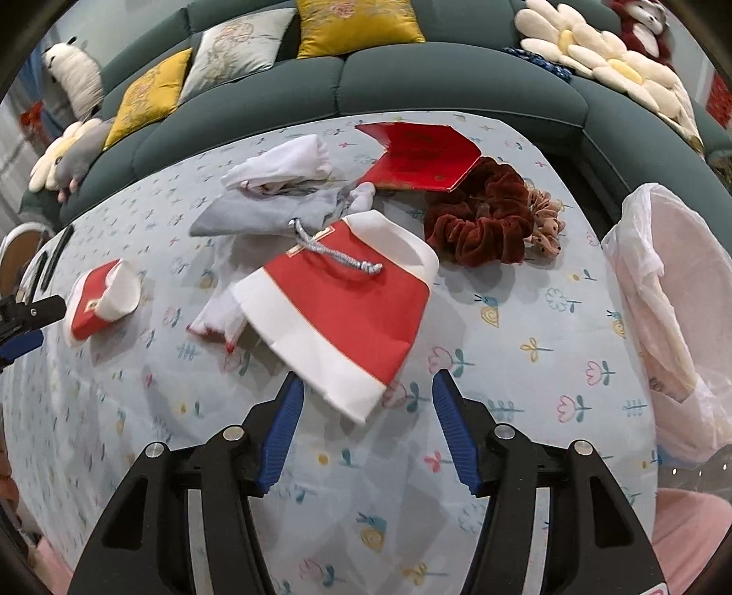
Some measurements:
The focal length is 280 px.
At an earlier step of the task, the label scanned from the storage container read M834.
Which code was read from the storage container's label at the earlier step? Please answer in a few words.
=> The code M834.
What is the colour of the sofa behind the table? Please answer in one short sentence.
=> The sofa is a dark greyish green.
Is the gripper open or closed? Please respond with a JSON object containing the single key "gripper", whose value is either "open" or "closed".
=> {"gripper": "open"}
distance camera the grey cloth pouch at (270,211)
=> 16.3 cm
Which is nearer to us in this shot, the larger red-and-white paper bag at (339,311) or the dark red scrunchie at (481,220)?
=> the larger red-and-white paper bag
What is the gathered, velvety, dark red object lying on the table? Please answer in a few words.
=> A hair scrunchie.
